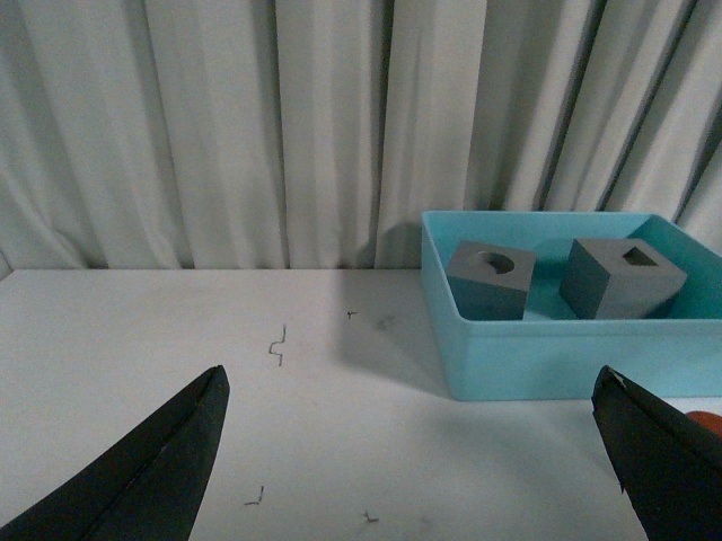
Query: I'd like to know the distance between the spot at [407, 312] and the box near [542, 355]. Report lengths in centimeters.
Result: About 19.0 centimeters, straight-line.
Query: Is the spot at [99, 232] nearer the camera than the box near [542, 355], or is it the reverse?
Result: The box near [542, 355] is in front.
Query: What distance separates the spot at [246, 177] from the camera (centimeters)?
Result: The spot at [246, 177] sits about 54.9 centimeters away.
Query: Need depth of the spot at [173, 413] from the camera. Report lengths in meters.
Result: Maybe 0.081 meters.
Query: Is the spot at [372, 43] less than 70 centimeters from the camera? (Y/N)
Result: Y
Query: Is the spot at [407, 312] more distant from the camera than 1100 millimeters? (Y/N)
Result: N
